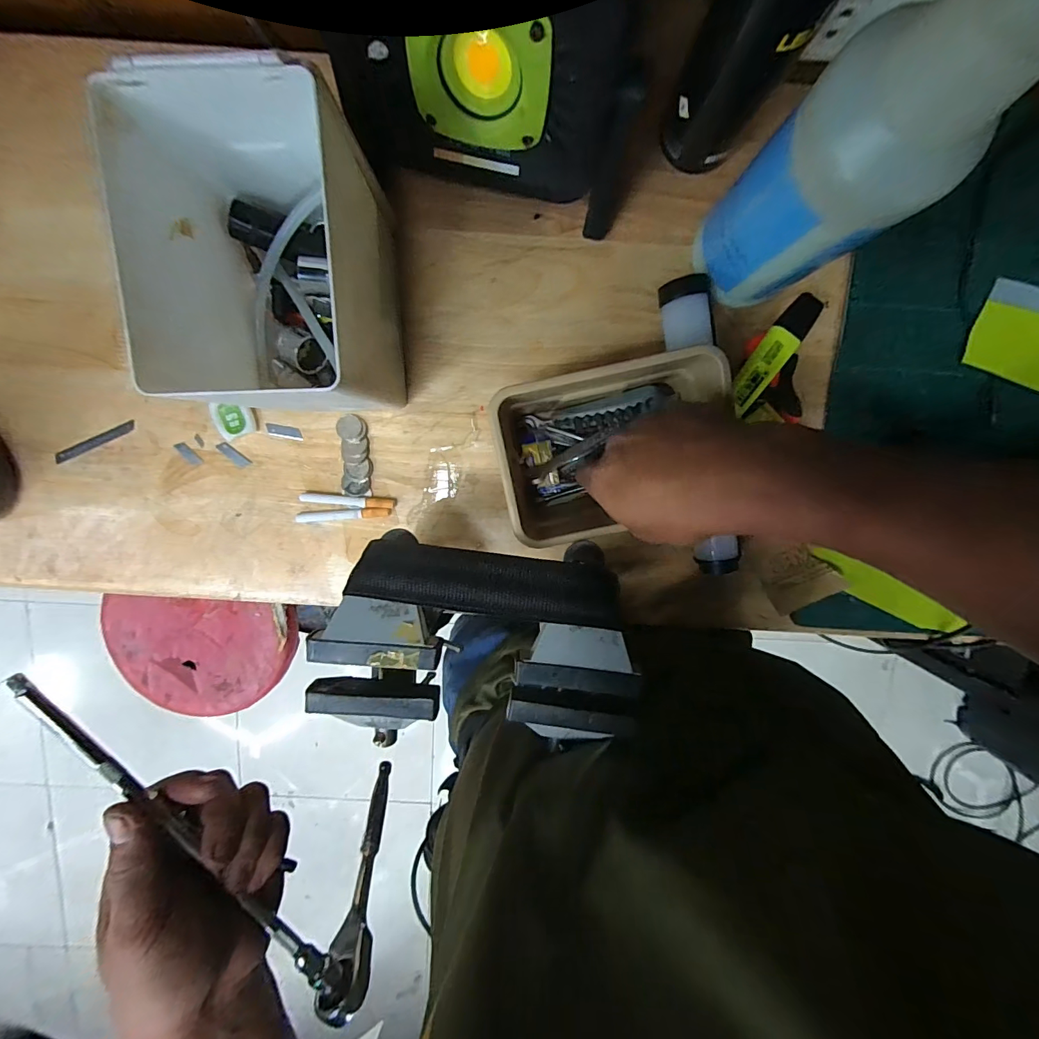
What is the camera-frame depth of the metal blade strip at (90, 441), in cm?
39.1
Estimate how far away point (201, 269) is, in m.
0.24
